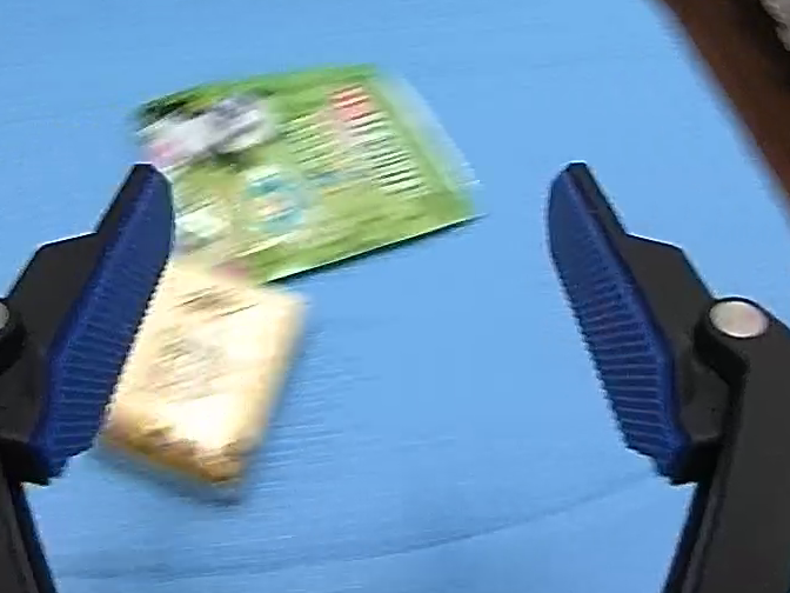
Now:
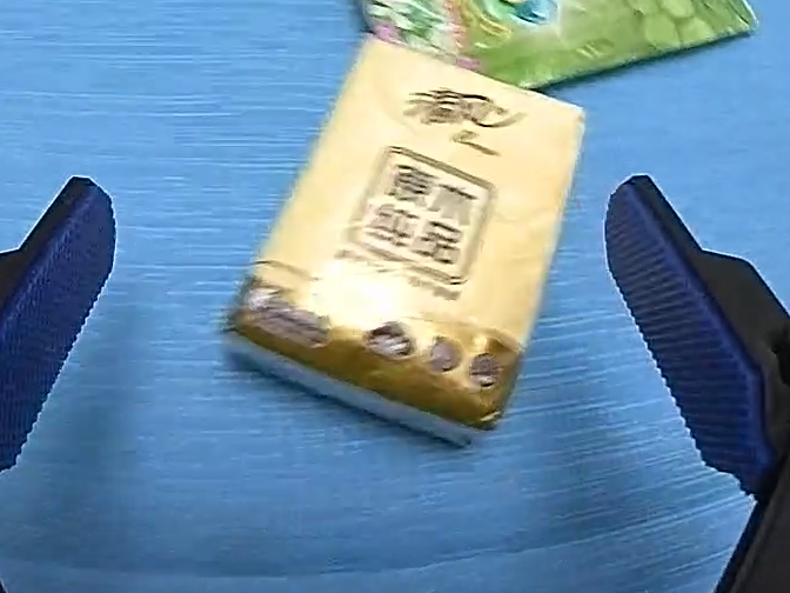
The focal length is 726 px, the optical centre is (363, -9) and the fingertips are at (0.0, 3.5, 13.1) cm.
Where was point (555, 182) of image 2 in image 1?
[280, 345]
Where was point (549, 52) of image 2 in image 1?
[291, 254]
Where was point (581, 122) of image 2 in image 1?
[305, 304]
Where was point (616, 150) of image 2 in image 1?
[342, 318]
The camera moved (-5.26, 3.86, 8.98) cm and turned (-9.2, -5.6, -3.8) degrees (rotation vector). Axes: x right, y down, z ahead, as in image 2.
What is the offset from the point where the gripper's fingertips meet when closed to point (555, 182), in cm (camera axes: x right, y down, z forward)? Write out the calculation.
In image 1: (280, 345)
Lens distortion: too large to triangulate
Estimated depth ≈ 13.7 cm
Right of the camera ≈ 3.8 cm
Down from the camera ≈ 3.8 cm
Offset = (right, down, depth) - fingertips = (3.8, 3.8, 13.7) - (0.0, 3.5, 13.1) = (3.8, 0.3, 0.6) cm
Between the fingers? maybe
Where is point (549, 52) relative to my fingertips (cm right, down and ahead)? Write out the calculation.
In image 1: (291, 254)
Lens distortion: small
With the camera's turn undone = (291, 254) rotated by (9.2, 5.6, 3.8) degrees = (351, 125)
Disparity in x = 351 - 549 = -198 px
Pixels from centre = 351 - 363 = -12 px
Depth = (focal length * move right - pixels from centre * move ahead) / disparity = (726 * (-5.26) - (-12) * 8.98) / (-198) = (-3818.76 - (-107.76)) / (-198) = -3711 / (-198) = 18.7 cm
Right of the camera = (x - centre x) * depth / focal length = (549 - 363) * 18.7 / 726 = 4.8 cm
Down from the camera = (y - centre y) * depth / focal length = (52 - (-9)) * 18.7 / 726 = 1.6 cm
Offset = (right, down, depth) - fingertips = (4.8, 1.6, 18.7) - (0.0, 3.5, 13.1) = (4.8, -1.9, 5.6) cm
Between the fingers? no
